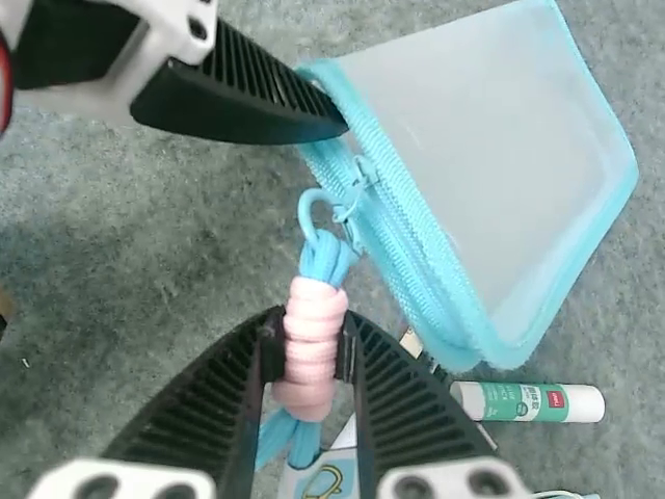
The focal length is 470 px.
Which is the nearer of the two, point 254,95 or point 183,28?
point 183,28

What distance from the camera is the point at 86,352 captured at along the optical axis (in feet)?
0.750

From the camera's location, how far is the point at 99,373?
228 mm

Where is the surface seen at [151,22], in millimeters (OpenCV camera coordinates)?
(-41, -49, 101)

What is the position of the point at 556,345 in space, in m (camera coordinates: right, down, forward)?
(0.123, 0.055, 0.270)

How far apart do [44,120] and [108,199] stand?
51mm

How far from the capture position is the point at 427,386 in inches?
3.94

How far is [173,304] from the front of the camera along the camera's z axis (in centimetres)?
23.8

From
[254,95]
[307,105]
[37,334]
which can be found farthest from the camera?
[37,334]

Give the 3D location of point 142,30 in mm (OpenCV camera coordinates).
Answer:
(-44, -49, 104)

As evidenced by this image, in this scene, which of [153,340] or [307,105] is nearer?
[307,105]

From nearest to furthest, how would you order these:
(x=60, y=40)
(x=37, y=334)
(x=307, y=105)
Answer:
(x=60, y=40)
(x=307, y=105)
(x=37, y=334)

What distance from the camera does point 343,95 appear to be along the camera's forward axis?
163 mm

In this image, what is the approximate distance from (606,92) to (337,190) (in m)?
0.222

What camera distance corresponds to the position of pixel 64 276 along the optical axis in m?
0.231

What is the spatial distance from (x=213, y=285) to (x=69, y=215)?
0.079 meters

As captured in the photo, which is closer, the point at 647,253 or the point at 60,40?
the point at 60,40

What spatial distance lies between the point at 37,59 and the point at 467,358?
16.5cm

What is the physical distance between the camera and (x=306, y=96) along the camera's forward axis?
15.0 cm

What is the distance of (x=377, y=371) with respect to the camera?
0.360 ft

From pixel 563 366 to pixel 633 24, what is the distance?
0.759 feet

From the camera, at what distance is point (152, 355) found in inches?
9.18

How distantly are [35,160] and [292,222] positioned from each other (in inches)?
5.17
